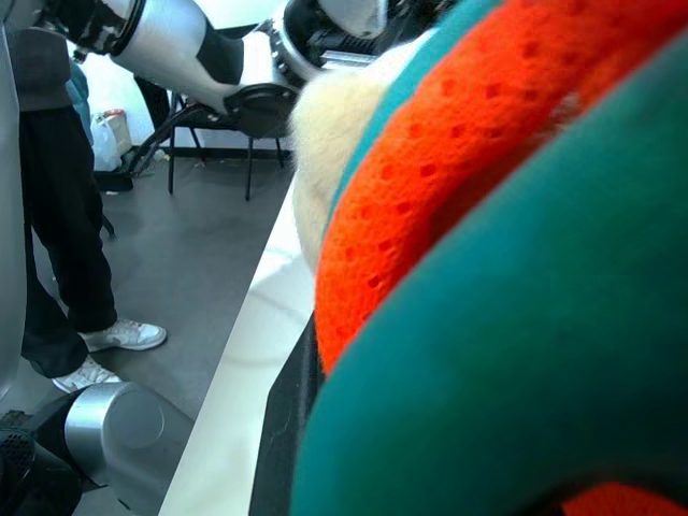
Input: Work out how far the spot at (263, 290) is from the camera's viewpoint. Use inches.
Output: 15.7 inches from the camera.
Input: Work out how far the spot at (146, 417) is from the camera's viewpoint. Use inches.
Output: 15.1 inches from the camera.
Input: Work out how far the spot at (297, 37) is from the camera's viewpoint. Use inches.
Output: 12.2 inches from the camera.
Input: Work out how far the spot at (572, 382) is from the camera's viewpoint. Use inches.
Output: 2.0 inches from the camera.
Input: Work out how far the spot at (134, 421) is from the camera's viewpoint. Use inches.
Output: 14.8 inches from the camera.
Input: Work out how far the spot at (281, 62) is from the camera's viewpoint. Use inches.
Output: 12.5 inches from the camera.
